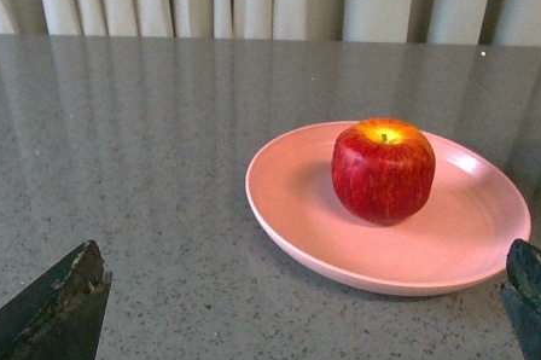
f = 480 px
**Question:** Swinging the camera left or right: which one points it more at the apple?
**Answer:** right

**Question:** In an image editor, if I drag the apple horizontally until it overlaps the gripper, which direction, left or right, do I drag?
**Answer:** left

